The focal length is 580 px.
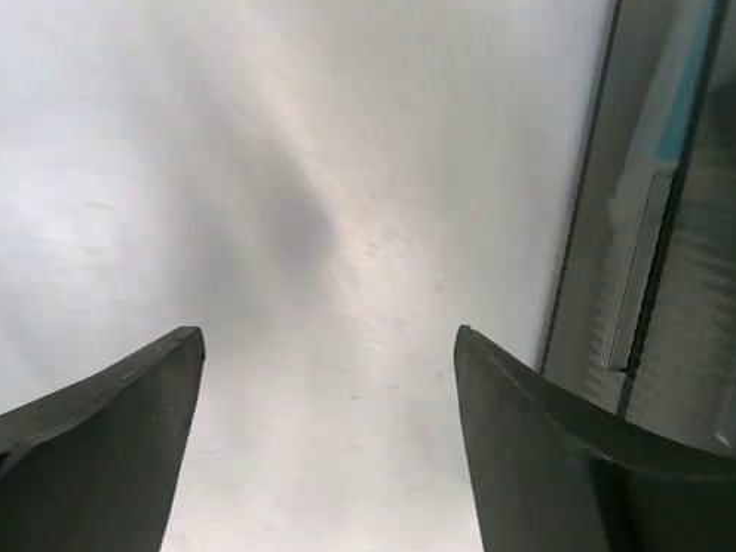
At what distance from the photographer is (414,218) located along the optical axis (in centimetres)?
23.5

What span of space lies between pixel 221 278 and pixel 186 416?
9.3cm

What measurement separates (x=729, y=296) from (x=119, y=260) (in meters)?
0.203

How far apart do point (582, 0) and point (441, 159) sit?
0.085 meters

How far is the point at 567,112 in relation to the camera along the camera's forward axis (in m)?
0.241

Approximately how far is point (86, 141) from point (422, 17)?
0.130 m

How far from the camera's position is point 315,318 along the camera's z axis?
0.234 metres

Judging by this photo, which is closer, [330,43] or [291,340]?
[330,43]

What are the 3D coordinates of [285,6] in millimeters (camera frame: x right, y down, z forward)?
(-29, -96, 205)

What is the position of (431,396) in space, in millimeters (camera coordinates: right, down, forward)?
(27, 53, 255)

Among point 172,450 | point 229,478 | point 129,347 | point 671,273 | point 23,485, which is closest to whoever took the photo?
point 23,485

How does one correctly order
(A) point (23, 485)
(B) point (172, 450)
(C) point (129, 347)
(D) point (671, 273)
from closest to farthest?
(A) point (23, 485)
(B) point (172, 450)
(D) point (671, 273)
(C) point (129, 347)

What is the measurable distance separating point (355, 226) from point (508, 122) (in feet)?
0.245

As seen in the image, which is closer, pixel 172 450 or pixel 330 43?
pixel 172 450

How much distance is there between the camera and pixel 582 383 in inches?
9.31

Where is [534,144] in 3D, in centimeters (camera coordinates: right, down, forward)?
(6.9, -5.4, 24.1)

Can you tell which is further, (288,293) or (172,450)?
(288,293)

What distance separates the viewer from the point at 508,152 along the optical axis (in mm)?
238

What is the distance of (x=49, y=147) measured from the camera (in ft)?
0.645

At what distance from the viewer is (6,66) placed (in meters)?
0.188

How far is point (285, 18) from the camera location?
8.12 inches

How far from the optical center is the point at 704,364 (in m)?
0.182

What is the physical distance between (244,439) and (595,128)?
195 millimetres
